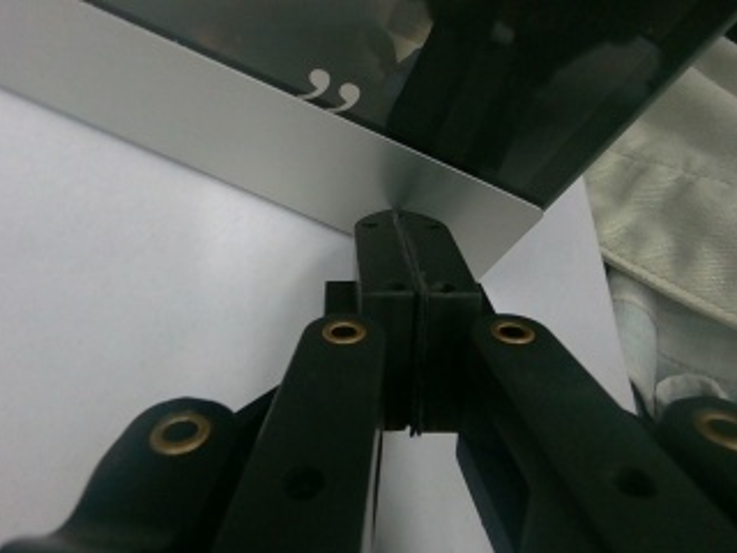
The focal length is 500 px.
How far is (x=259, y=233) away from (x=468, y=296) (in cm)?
5.4

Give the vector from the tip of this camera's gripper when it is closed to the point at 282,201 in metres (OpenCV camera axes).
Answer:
(-0.023, -0.012, 0.003)

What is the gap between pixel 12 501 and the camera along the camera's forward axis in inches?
3.32

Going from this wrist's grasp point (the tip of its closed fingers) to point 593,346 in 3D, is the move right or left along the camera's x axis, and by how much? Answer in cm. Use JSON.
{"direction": "right", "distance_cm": 5.2}

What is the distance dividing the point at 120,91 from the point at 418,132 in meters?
0.060

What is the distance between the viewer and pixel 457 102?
0.253ft

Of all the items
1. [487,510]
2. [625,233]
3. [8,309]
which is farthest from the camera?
[625,233]

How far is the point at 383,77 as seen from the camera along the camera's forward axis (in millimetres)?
83

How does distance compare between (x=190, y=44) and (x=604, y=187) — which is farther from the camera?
(x=604, y=187)

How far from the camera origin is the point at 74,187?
103 millimetres

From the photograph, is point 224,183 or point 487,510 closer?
point 487,510

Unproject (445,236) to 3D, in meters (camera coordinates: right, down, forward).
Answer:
(0.014, -0.007, 0.089)

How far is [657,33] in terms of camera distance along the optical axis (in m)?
0.067

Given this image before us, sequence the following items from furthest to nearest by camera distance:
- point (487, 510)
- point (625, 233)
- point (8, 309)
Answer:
point (625, 233)
point (8, 309)
point (487, 510)

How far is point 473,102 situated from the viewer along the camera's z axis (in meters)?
0.076

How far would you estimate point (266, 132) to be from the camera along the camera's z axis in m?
0.097

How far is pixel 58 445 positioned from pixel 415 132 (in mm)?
84

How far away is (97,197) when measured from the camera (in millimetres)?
103

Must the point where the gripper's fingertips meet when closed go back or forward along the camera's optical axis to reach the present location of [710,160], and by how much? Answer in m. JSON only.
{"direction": "forward", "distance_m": 0.061}

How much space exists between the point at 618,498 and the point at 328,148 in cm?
7.0

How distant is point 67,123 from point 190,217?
34 mm

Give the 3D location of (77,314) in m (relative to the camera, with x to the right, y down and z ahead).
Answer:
(-0.056, 0.007, 0.096)

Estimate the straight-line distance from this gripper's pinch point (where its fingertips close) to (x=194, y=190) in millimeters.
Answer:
44

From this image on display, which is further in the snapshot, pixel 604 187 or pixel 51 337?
pixel 604 187

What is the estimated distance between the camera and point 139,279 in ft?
0.329

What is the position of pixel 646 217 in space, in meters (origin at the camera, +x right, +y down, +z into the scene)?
(0.098, -0.021, 0.177)

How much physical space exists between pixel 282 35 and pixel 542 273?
82 millimetres
